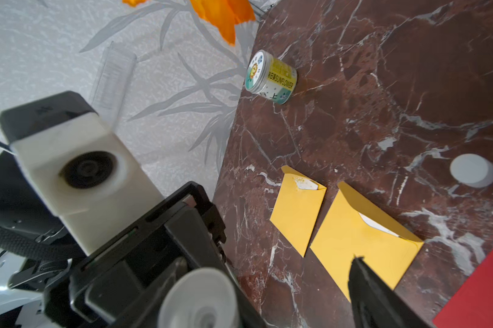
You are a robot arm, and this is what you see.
* **lateral gap from the gripper to the small white cylinder @ (473, 171):** right: 168 millimeters
* **forward TCP travel left to the small white cylinder @ (473, 171):** 81 millimeters
